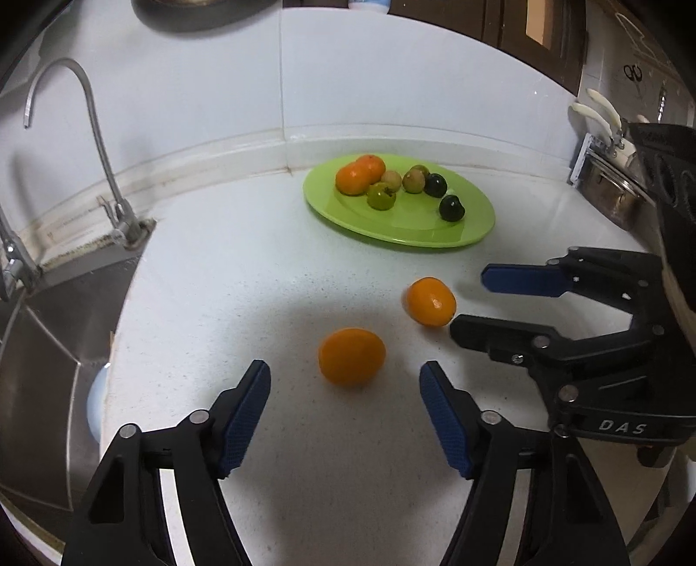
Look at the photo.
| the green fruit seen at (380, 199) width estimate | 2.9 centimeters. |
| measured depth of the green fruit seen at (380, 199) | 25.5 centimeters. |
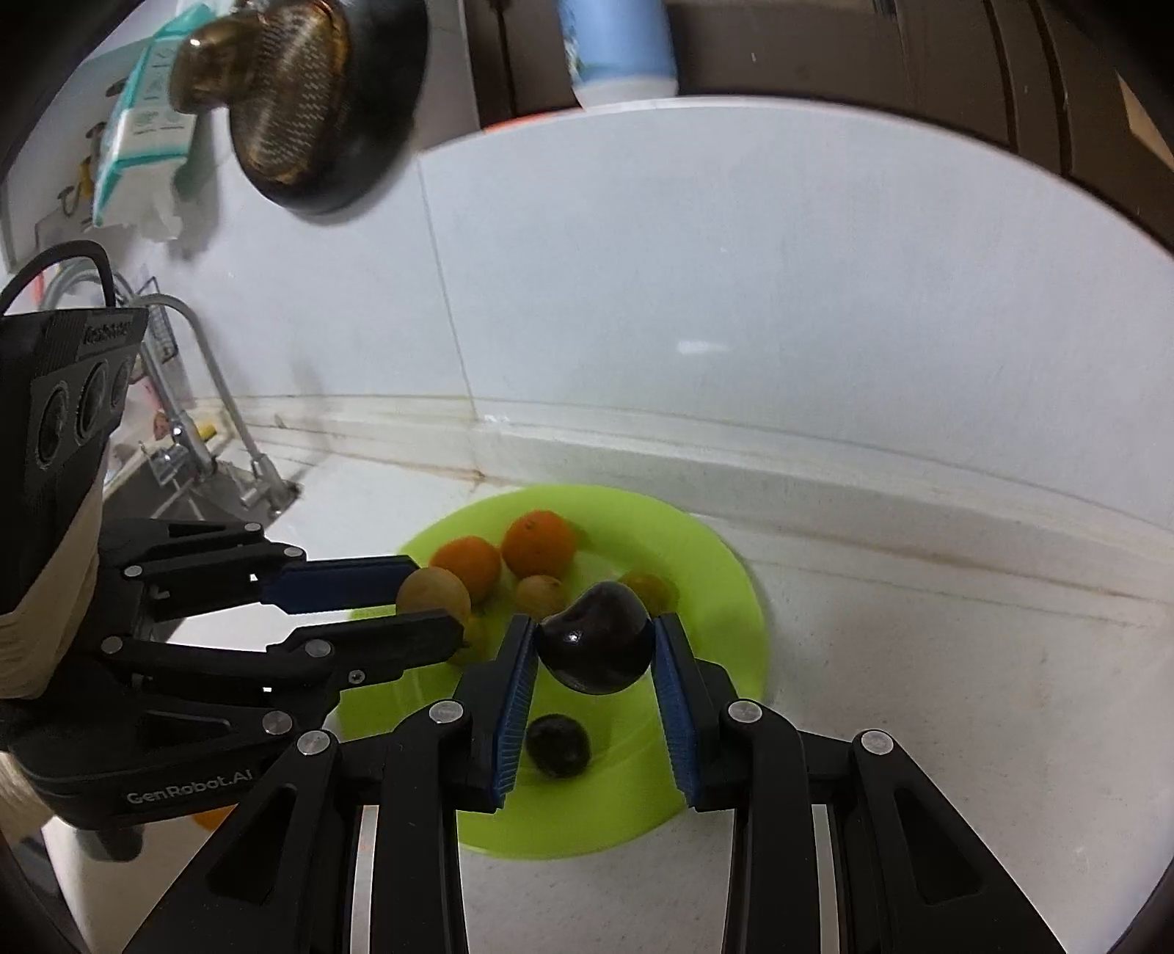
| the dark fruit seen at (596, 647) width estimate | 2.9 centimeters. |
| measured depth of the dark fruit seen at (596, 647) | 10.8 centimeters. |
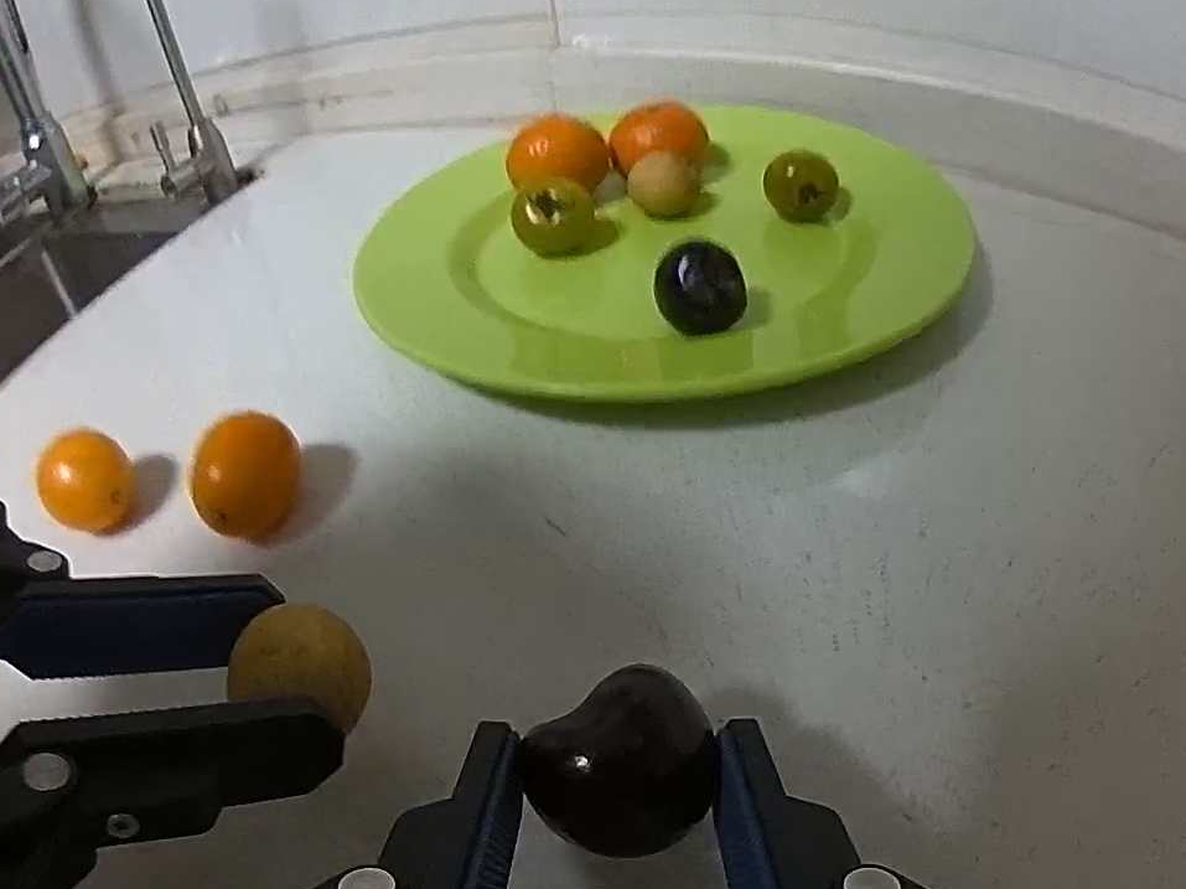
| measured depth of the plate seen at (450, 285) | 24.7 centimeters. |
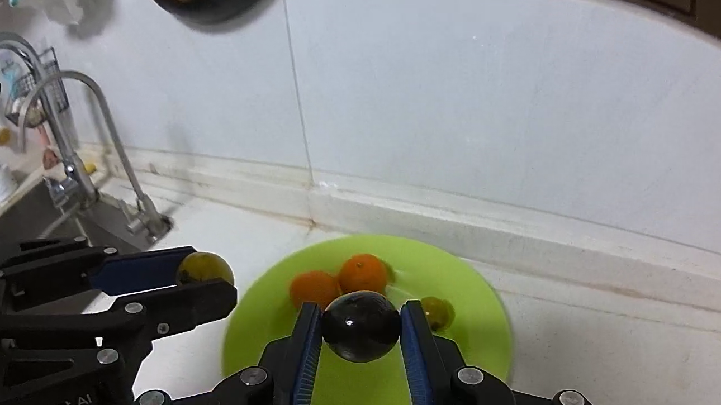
| measured depth of the dark fruit seen at (360, 327) | 11.2 centimeters. |
